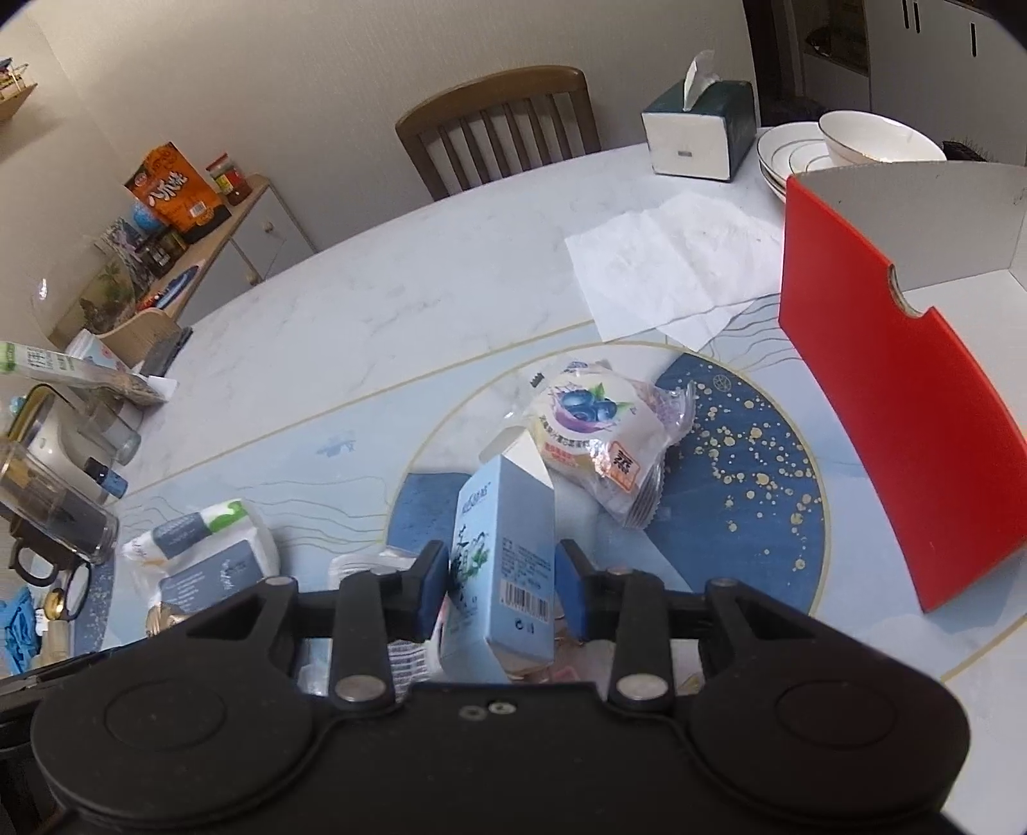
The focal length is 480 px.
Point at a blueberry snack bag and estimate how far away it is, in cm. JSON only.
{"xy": [597, 431], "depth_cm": 21.9}
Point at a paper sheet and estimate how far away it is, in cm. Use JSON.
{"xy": [668, 264], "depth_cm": 33.2}
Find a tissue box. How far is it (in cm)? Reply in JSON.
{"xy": [700, 135], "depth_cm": 35.7}
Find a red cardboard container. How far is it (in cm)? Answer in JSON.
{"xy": [886, 412], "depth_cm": 17.2}
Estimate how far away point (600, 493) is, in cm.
22.2
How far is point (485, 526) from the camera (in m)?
0.140
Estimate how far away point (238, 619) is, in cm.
7.6
